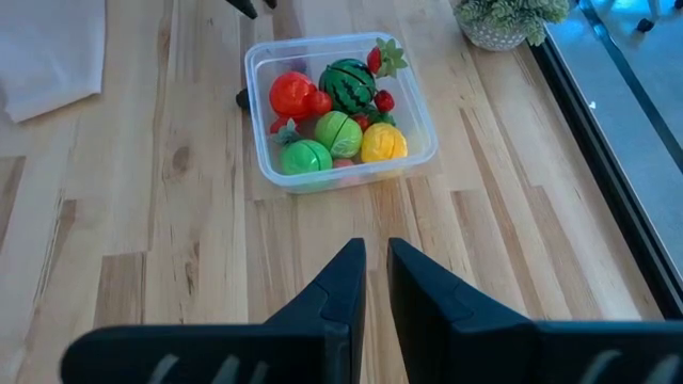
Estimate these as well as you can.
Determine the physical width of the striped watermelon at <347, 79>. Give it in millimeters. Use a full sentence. The width of the striped watermelon at <347, 79> is 53 mm.
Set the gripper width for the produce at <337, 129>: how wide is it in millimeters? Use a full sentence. Measured across, the produce at <337, 129> comes to 55 mm.
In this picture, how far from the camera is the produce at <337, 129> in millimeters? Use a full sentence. Along the camera's viewing axis, the produce at <337, 129> is 370 mm out.
